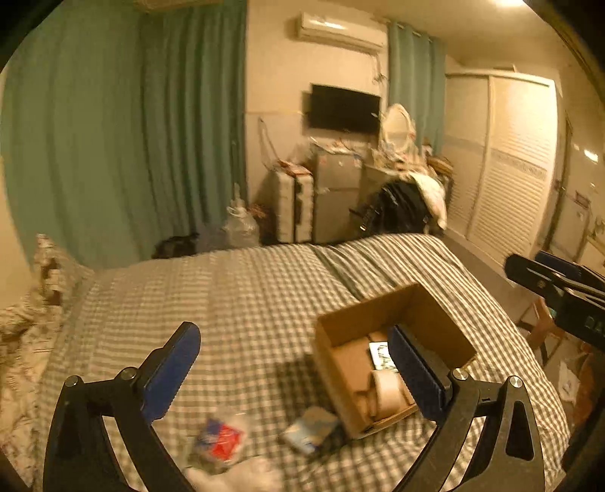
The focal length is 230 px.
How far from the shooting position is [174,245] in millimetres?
1982

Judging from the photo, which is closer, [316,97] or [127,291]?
[127,291]

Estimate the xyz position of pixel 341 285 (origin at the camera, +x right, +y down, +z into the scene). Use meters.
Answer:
(0.115, 0.065, 0.546)

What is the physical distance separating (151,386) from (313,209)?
189.6 centimetres

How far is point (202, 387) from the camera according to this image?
0.329 m

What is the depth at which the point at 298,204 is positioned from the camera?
5.923ft

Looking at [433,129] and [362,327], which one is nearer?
[362,327]

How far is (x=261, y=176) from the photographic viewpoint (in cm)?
204.5

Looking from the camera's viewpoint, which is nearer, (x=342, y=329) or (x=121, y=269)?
(x=342, y=329)

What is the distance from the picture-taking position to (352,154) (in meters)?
1.760

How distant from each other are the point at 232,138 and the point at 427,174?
1639 mm

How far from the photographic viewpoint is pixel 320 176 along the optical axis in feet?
5.806

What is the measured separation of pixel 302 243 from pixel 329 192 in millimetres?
490

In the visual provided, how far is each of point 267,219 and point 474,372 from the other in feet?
6.000

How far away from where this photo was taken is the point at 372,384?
1.005 ft

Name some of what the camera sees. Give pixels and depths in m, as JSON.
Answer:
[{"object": "red-and-blue packet", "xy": [221, 441], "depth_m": 0.225}, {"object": "pale blue packet", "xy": [310, 430], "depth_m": 0.262}]

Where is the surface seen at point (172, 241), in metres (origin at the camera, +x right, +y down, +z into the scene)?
(-1.161, -0.170, 2.030)

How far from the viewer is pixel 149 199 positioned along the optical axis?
1788 mm
